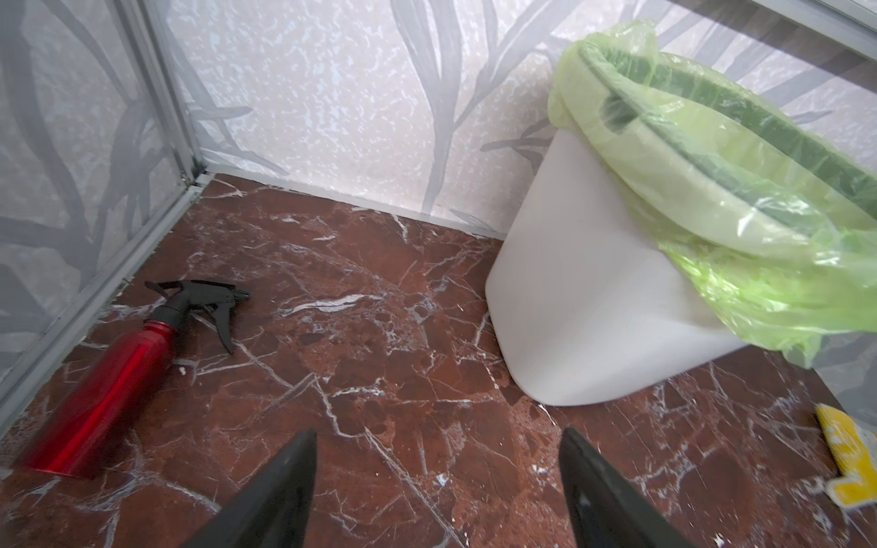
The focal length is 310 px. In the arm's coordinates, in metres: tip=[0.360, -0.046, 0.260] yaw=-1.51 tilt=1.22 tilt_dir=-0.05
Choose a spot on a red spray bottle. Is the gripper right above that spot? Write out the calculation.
Red spray bottle: pixel (87, 427)
Spot straight below the gripper: (358, 532)
Error right in the image ≈ -0.217 m
Error up in the image ≈ 0.055 m
Image right, in the arm's axes = (cos(yaw), sin(yaw)) = (cos(-1.51), sin(-1.51)) = (0.061, -0.998)
Image up, in the arm's axes = (-sin(yaw), cos(yaw)) = (0.998, 0.061)
Move = error right × image right + error up × image up = -0.217 × (0.061, -0.998) + 0.055 × (0.998, 0.061) = (0.042, 0.220) m
Target = tip + move = (0.360, -0.046) + (0.042, 0.220) = (0.402, 0.174) m
Length of the move = √(0.042² + 0.220²) = 0.224 m
Lined up (within 0.02 m)? 0.224 ≥ 0.02, so no
